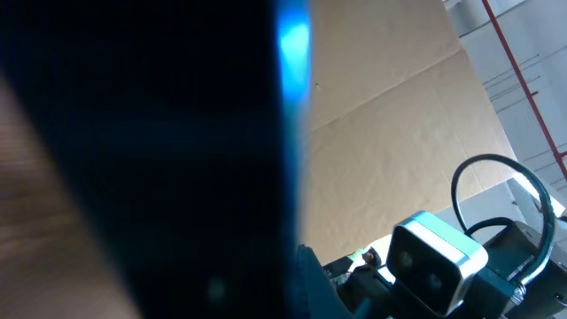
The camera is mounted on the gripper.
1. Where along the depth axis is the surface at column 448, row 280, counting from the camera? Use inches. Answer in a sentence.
In camera coordinates, the surface at column 448, row 280 has a depth of 5.9 inches.
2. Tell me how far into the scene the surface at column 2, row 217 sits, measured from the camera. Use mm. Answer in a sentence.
The camera sees the surface at column 2, row 217 at a depth of 256 millimeters.
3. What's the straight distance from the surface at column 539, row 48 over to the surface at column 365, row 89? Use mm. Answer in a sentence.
As the crow flies, the surface at column 539, row 48 to the surface at column 365, row 89 is 2785 millimeters.
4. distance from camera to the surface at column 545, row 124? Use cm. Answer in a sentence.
The depth of the surface at column 545, row 124 is 263.3 centimeters.
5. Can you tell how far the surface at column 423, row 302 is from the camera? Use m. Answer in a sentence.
Seen from the camera, the surface at column 423, row 302 lies at a depth of 0.170 meters.
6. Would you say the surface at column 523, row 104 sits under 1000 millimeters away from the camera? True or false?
False
